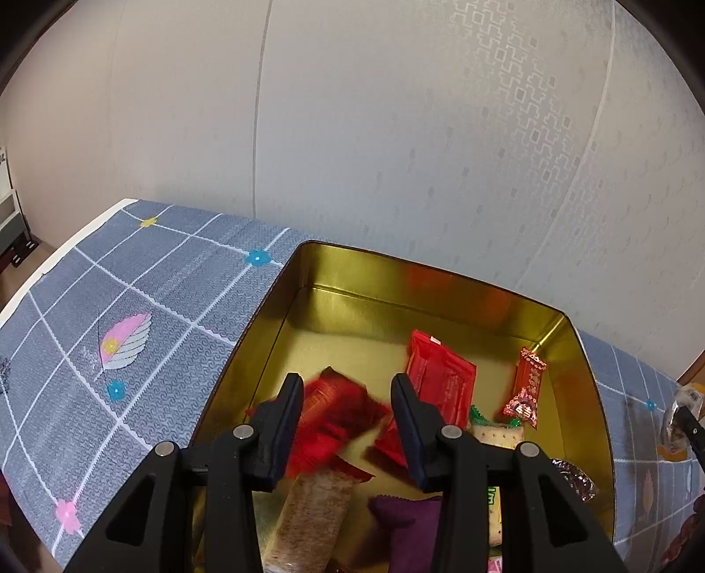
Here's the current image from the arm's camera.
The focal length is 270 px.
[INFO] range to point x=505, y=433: 15.8 cm.
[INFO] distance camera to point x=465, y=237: 31.7 cm.
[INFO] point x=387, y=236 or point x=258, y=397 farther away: Point x=387, y=236.
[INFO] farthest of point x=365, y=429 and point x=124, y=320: Point x=124, y=320.
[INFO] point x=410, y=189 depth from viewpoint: 29.6 cm.
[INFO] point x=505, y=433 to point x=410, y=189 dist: 27.5 cm.
